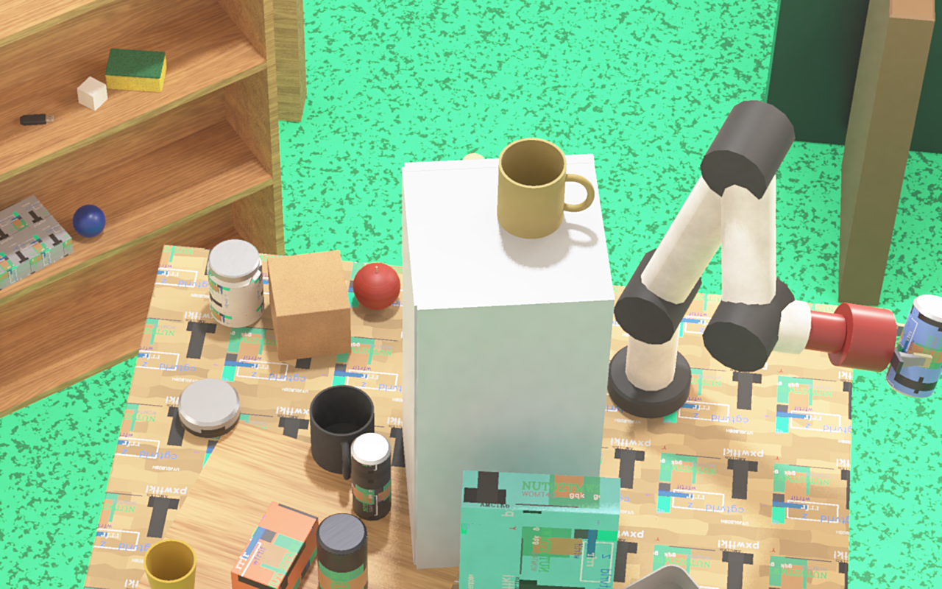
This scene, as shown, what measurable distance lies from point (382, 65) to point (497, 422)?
208.5cm

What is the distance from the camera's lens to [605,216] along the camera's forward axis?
5.251m

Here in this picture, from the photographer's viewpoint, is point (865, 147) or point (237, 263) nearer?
point (237, 263)

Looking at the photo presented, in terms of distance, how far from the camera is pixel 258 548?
3672 mm

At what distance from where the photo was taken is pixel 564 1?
562.3 centimetres

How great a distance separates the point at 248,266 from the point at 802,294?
1509 mm

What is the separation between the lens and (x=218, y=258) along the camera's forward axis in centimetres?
394.4

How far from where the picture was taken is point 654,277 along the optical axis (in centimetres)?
373.0

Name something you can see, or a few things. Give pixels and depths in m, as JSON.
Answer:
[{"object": "jar", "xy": [235, 283], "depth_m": 3.936}, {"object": "can", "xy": [209, 408], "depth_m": 3.870}]

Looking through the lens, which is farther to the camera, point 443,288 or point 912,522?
point 912,522

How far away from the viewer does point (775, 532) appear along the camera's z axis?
3.794 meters

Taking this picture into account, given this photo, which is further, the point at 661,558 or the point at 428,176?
the point at 661,558

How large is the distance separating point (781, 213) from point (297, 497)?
5.626 ft

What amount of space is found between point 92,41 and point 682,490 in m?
1.408

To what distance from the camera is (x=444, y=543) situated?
3705 mm

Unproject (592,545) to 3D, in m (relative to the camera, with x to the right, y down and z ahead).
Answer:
(0.151, 0.312, 3.490)

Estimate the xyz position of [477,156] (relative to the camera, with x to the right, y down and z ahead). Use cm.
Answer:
(1.0, -18.8, 382.3)

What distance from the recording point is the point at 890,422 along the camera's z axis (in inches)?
194.67
